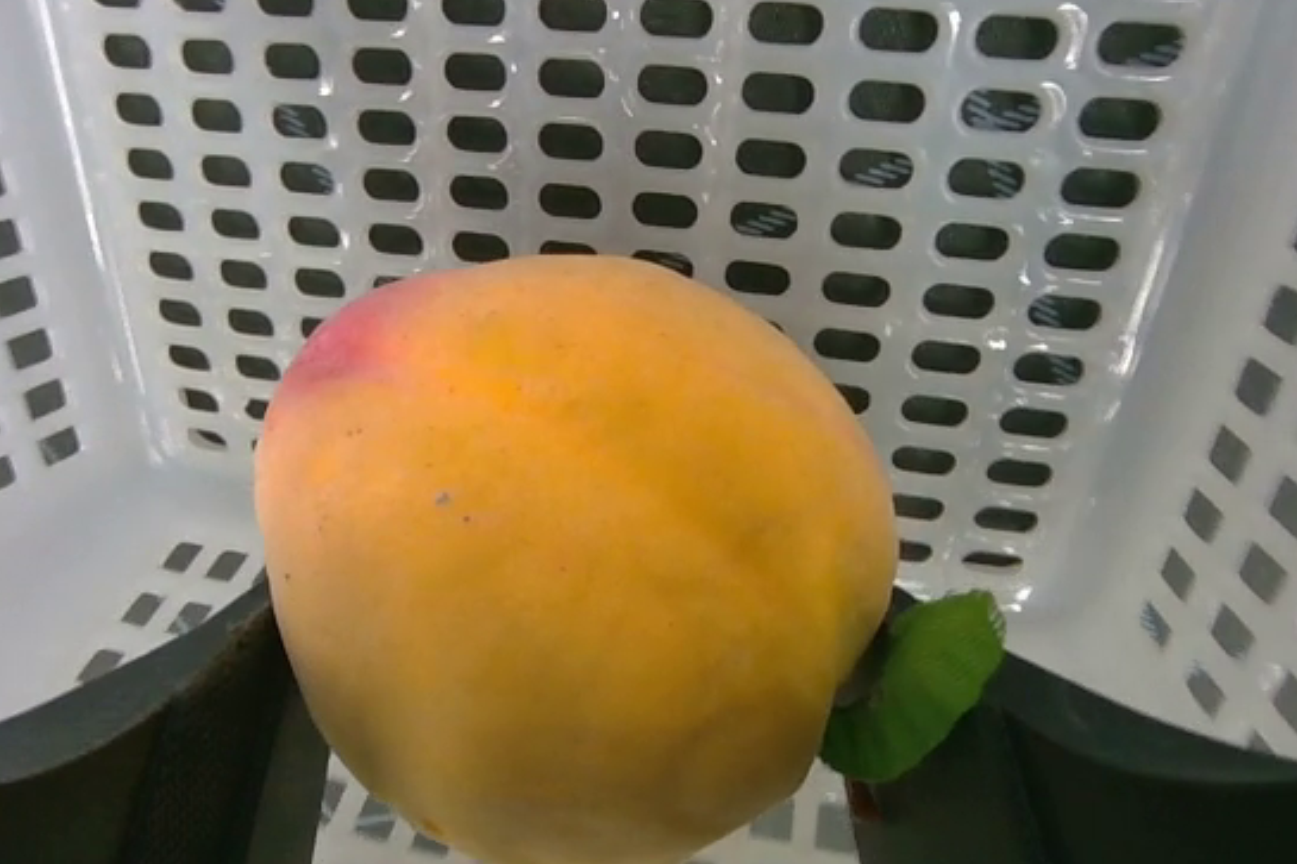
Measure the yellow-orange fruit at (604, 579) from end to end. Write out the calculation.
Real size ≈ 7.0 cm
Edges: (267, 416), (833, 690)
Size in pixels = sqrt((833 - 267)^2 + (690 - 416)^2) = 629 px
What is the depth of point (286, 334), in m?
0.182
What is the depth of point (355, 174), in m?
0.162
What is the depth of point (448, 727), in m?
0.093
